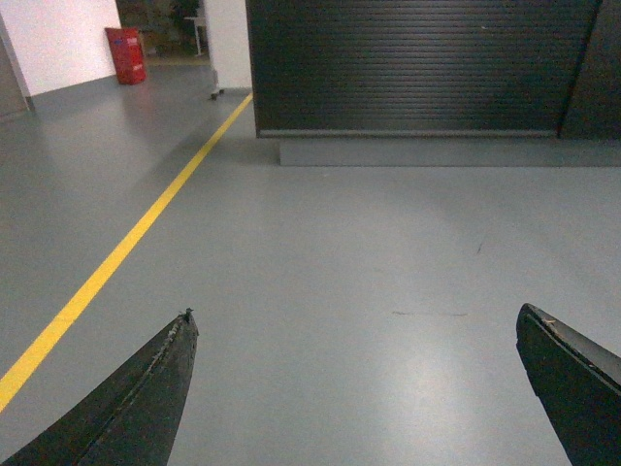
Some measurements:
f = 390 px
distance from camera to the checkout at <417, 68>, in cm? The depth is 162.3 cm.
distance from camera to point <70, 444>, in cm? The depth is 6.2 cm.
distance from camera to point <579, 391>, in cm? The depth is 7.8 cm.
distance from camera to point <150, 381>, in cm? The depth is 7.6 cm.
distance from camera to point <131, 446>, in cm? The depth is 7.1 cm.
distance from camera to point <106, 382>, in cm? The depth is 7.5 cm.
